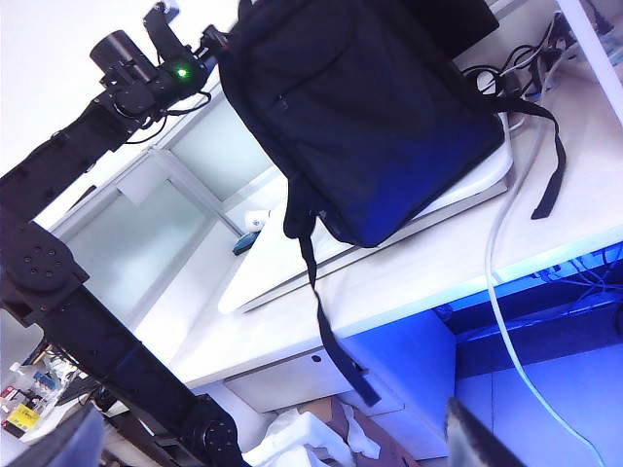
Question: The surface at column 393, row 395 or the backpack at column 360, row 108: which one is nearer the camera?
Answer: The backpack at column 360, row 108

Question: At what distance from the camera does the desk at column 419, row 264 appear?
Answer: Approximately 71.1 centimetres

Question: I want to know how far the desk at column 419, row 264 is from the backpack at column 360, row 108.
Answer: Approximately 26.1 centimetres

